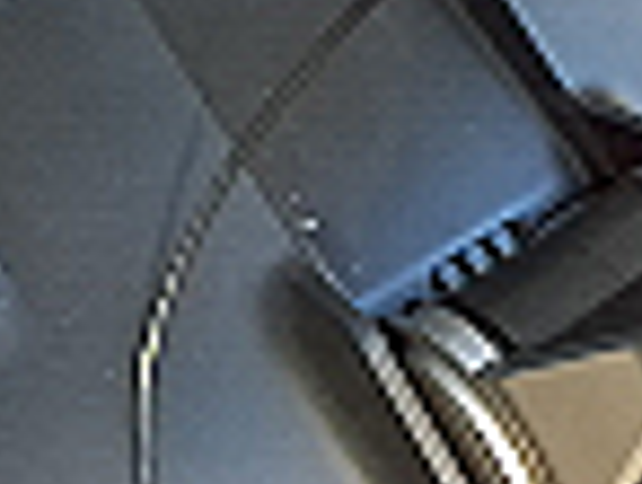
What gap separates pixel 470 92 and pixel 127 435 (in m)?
0.275

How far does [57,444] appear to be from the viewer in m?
0.389

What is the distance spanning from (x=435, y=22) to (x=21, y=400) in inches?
12.39

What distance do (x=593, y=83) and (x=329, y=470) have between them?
11.12 inches

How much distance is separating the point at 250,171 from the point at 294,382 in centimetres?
12.5

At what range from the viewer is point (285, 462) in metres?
0.395

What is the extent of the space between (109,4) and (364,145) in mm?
153

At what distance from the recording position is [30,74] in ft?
1.401

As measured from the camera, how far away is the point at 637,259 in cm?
35.8

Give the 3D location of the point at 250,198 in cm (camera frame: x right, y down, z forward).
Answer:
(-3.5, -2.3, 42.3)

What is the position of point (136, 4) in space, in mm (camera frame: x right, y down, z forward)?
(-95, -126, 444)

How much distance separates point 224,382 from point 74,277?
8.8 centimetres

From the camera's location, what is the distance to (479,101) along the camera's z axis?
18.92 inches

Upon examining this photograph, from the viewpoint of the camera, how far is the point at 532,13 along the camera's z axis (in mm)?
483

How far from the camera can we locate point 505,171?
46.9cm

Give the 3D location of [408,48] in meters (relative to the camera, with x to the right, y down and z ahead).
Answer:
(0.055, -0.119, 0.486)

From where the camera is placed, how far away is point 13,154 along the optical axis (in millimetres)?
415

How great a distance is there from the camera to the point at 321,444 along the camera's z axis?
0.398 metres
